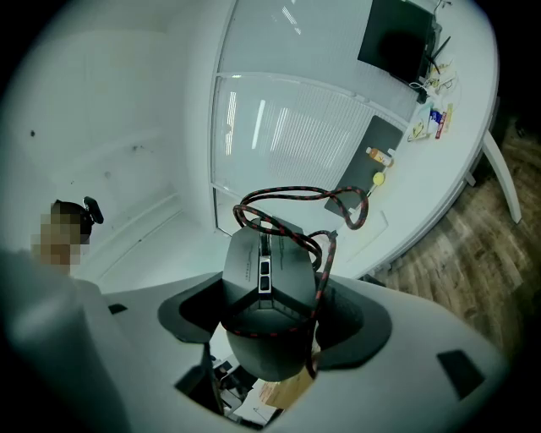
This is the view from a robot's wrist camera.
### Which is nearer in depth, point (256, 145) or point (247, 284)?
Point (247, 284).

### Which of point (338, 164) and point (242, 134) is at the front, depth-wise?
Point (338, 164).

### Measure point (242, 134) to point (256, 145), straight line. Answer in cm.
17.2 cm.

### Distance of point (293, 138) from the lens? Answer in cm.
84.5 cm.

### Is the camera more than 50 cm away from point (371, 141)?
Yes.

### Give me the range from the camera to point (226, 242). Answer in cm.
212.9 cm.

